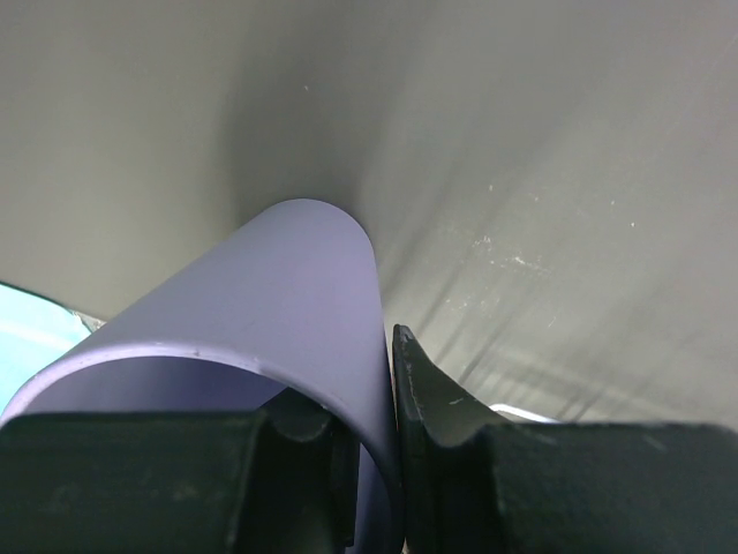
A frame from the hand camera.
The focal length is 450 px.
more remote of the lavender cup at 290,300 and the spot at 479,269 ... spot at 479,269
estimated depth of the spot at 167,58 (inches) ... 6.6
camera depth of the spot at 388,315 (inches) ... 8.6
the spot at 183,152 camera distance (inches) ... 7.3
